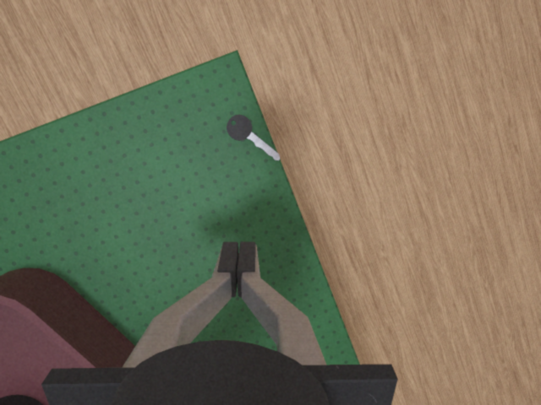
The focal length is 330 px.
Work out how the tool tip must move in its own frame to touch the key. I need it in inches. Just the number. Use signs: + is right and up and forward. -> [0.0, 1.4, 4.9]
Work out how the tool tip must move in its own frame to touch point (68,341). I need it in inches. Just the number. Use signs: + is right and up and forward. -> [-4.9, -3.5, 1.2]
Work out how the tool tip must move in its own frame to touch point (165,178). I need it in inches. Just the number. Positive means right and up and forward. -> [-2.6, 0.1, 4.4]
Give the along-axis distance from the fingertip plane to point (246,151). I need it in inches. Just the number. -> 4.9
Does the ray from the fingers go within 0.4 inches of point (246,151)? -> Nope
